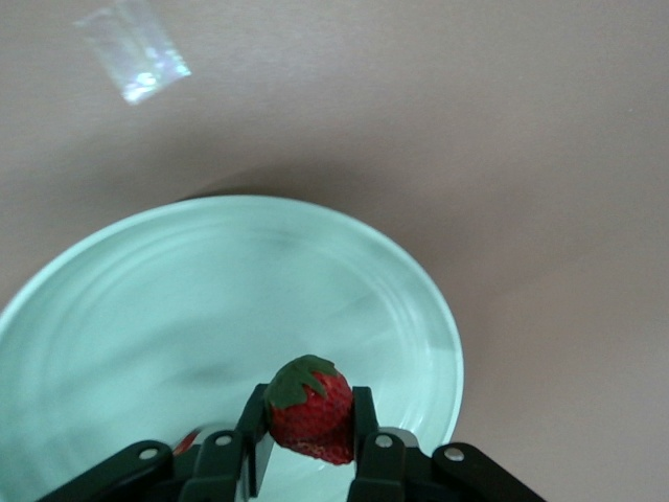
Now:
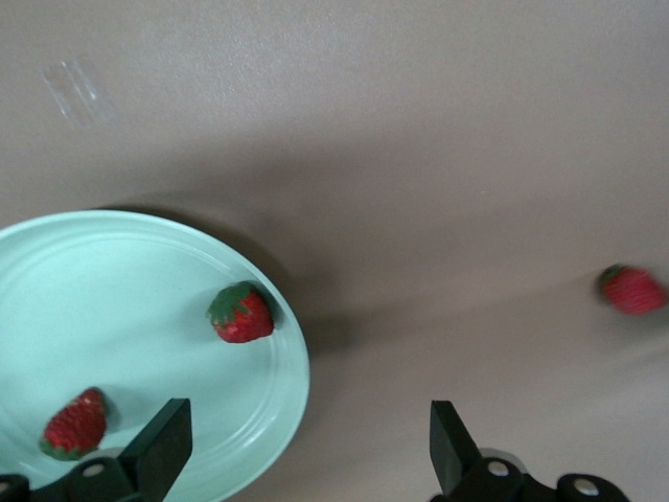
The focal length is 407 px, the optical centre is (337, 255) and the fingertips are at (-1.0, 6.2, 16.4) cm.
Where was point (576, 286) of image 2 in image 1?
out of view
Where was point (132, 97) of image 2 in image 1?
[201, 48]
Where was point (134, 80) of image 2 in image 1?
[201, 21]
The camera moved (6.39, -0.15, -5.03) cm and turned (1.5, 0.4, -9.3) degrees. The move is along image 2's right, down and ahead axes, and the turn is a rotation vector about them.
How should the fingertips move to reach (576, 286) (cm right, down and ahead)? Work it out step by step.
Same point in image 1: out of view, so can't triangulate
Depth by eye ≈ 28.4 cm
Right of the camera = (x - centre x) * depth / focal length = (576 - 337) * 28.4 / 407 = 16.7 cm
Down from the camera = (y - centre y) * depth / focal length = (286 - 255) * 28.4 / 407 = 2.2 cm
Offset = (right, down, depth) - fingertips = (16.7, 2.2, 28.4) - (-1.0, 6.2, 16.4) = (17.7, -4.0, 12.0) cm
Would the fingertips close on that exact spot? no
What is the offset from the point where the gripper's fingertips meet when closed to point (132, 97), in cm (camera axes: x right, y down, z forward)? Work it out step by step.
Same point in image 1: (201, 48)
Lens distortion: small
Corrected for the turn = (201, 48) rotated by (-1.5, -0.4, 9.3) degrees = (234, 42)
Disparity in x = 234 - 132 = 102 px
Pixels from centre = 234 - 337 = -103 px
Depth = (focal length * move right - pixels from centre * move ahead) / disparity = (407 * 6.39 - (-103) * (-5.03)) / 102 = (2600.73 - 518.09) / 102 = 2082.64 / 102 = 20.4 cm
Right of the camera = (x - centre x) * depth / focal length = (132 - 337) * 20.4 / 407 = -10.3 cm
Down from the camera = (y - centre y) * depth / focal length = (97 - 255) * 20.4 / 407 = -7.9 cm
Offset = (right, down, depth) - fingertips = (-10.3, -7.9, 20.4) - (-1.0, 6.2, 16.4) = (-9.3, -14.1, 4.0) cm
Would the fingertips close on that exact spot? no
